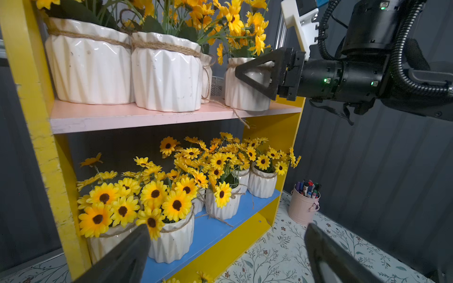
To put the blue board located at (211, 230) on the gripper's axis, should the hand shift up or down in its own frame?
Down

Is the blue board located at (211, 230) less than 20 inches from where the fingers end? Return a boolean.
True

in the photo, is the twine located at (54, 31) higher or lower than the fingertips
Higher

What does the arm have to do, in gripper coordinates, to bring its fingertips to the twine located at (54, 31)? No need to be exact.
7 inches to the left, then 4 inches up, then 5 inches forward

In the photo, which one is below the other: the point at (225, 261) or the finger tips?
The point at (225, 261)

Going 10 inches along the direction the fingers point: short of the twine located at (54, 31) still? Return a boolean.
False

